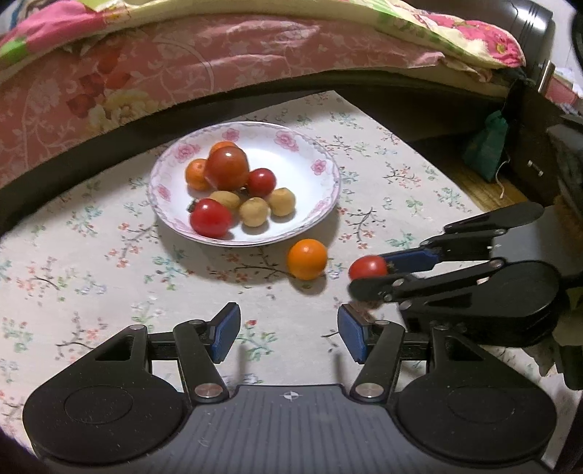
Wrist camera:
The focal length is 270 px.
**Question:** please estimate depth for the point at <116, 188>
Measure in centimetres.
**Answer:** 25cm

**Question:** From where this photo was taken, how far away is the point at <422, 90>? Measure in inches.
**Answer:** 20in

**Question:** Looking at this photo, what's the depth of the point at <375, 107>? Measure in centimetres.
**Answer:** 46cm

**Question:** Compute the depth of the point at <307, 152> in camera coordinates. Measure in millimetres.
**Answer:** 280mm

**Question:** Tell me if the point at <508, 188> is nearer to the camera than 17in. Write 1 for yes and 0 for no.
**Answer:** 0

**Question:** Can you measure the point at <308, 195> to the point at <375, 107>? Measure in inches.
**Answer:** 13in

